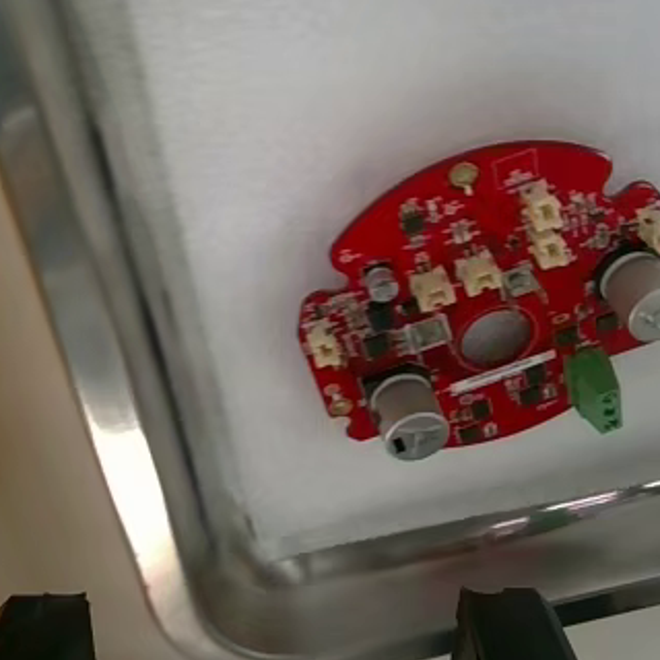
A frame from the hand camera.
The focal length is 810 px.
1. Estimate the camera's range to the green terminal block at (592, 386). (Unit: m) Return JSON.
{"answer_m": 0.203}
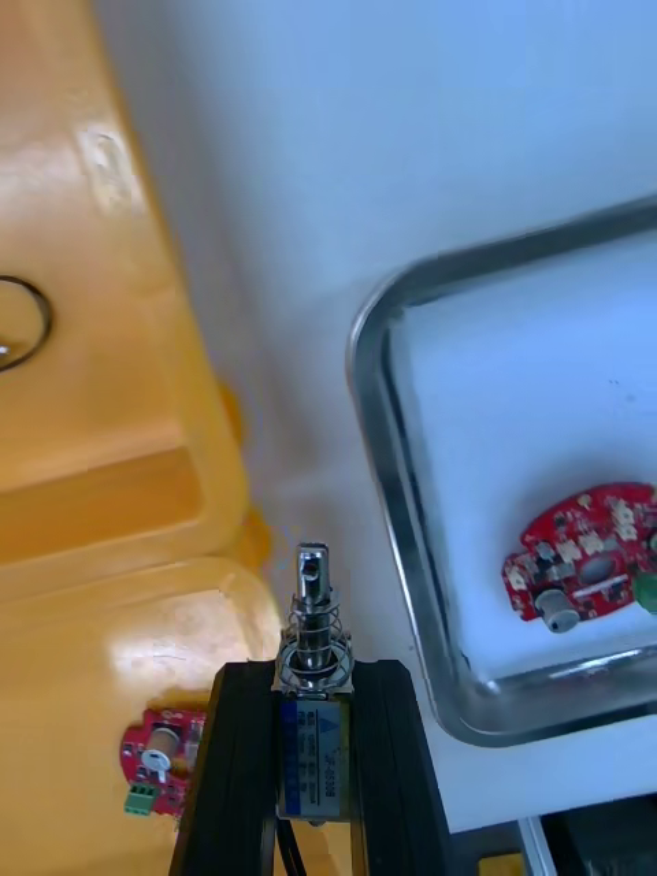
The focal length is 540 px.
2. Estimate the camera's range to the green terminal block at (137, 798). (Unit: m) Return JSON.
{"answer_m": 0.313}
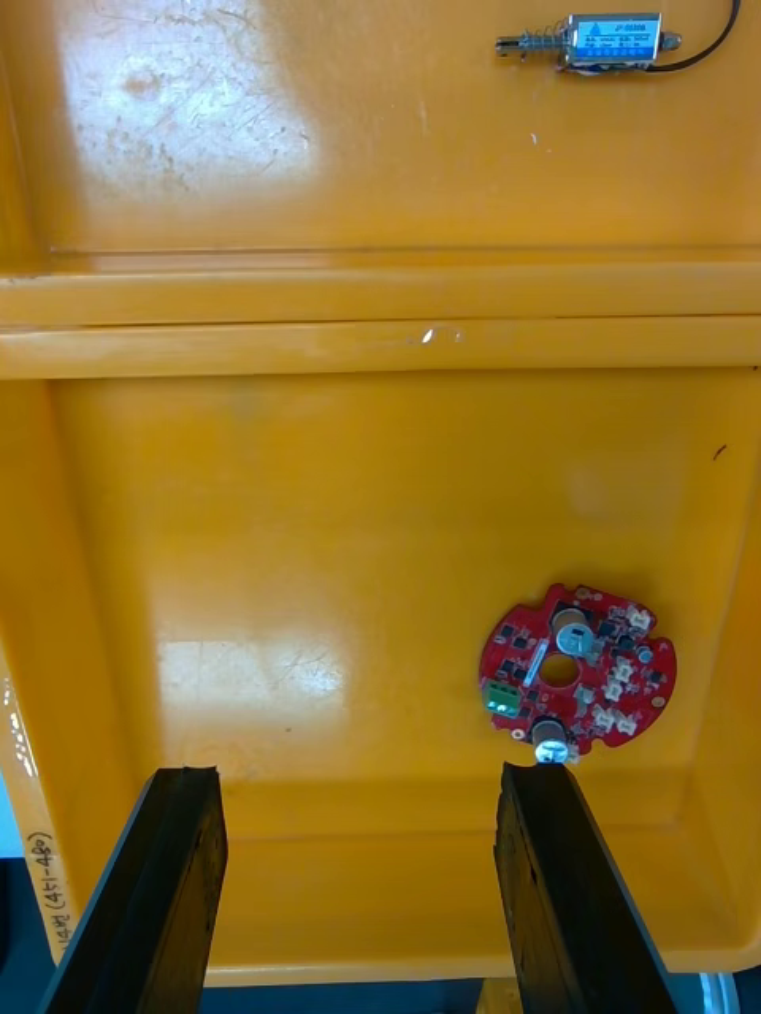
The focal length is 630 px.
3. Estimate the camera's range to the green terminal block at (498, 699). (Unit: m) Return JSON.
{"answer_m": 0.299}
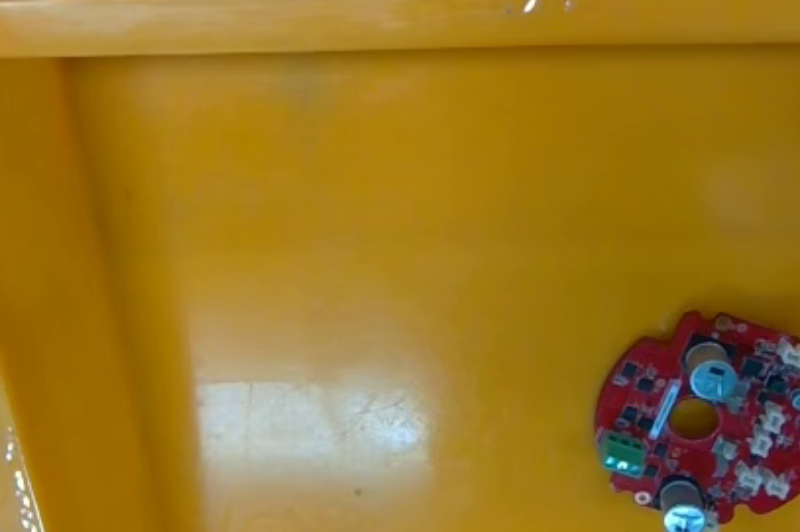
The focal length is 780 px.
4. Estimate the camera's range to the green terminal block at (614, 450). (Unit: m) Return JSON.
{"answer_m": 0.300}
